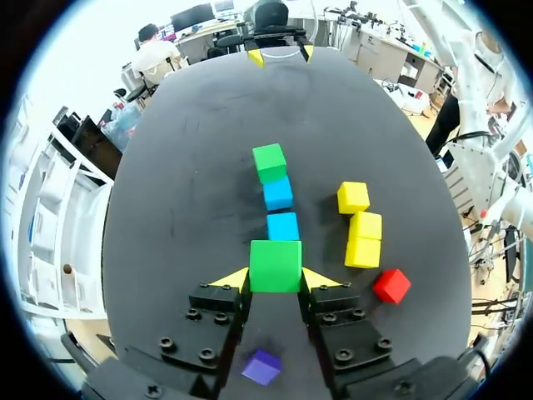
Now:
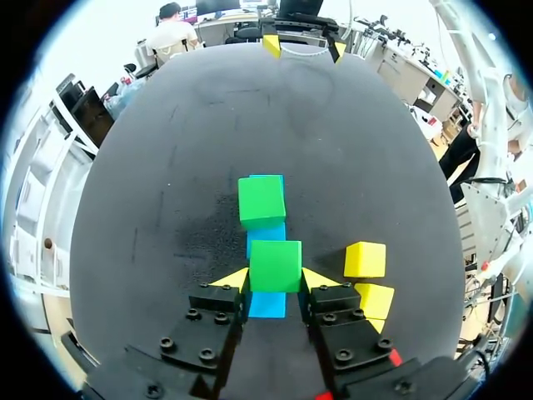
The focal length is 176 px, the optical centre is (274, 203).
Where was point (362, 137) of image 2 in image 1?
[339, 116]
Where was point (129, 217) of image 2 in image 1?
[163, 204]
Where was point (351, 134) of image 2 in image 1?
[330, 115]
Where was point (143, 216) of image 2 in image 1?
[177, 200]
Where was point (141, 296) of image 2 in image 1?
[181, 263]
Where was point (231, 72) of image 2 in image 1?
[224, 82]
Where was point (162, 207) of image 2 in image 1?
[193, 189]
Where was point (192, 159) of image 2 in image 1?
[210, 152]
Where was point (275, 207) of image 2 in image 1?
[278, 162]
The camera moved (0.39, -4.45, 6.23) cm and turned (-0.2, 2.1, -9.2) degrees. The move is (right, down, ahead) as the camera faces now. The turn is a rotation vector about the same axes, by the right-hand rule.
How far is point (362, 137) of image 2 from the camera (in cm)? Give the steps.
Match in image 1: (339, 116)
Lens distortion: too large to triangulate
Estimated depth ≈ 23.1 cm
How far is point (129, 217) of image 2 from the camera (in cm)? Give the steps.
Match in image 1: (163, 204)
Lens distortion: too large to triangulate
Estimated depth ≈ 16.2 cm
